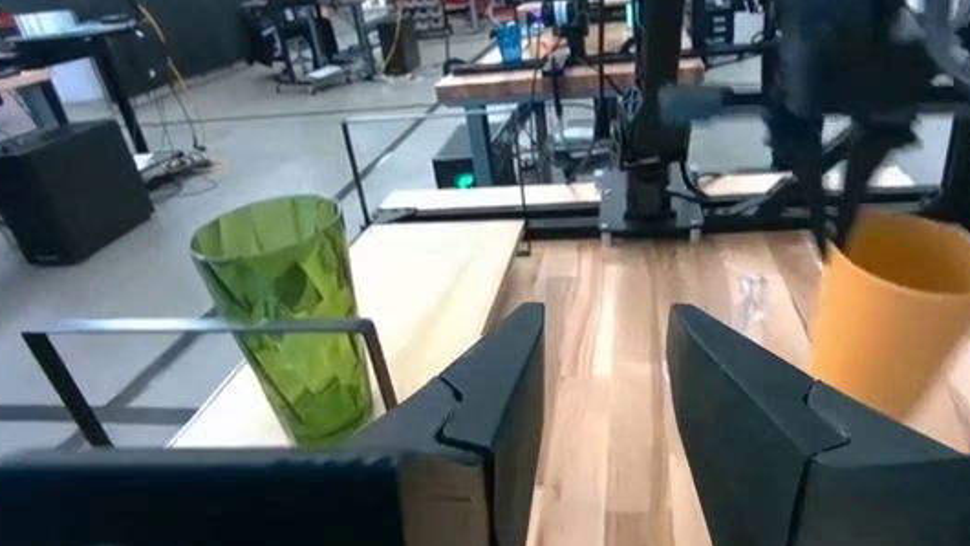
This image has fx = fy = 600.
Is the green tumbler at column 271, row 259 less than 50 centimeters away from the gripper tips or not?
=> yes
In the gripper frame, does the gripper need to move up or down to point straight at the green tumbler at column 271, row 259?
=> down
